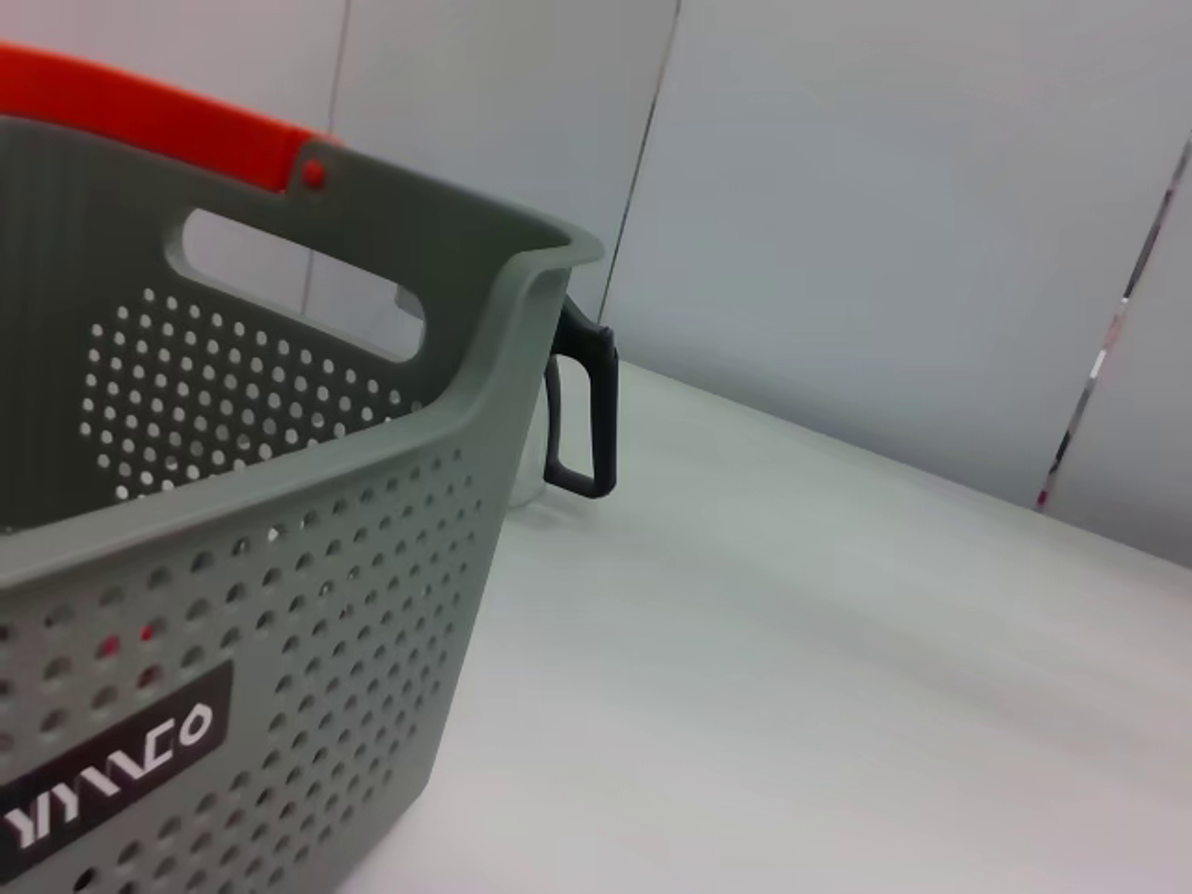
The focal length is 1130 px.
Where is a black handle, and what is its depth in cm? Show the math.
Position in the image: (582, 339)
Edges: (580, 494), (583, 315)
Size in pixels = sqrt((583 - 580)**2 + (494 - 315)**2) = 179 px
Actual size ~ 10.0 cm
Distance = focal length * actual size / size in pixels = 1130 * 10.0 / 179 = 63.1 cm
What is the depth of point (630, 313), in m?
0.988
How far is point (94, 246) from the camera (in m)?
0.426
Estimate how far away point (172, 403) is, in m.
0.430
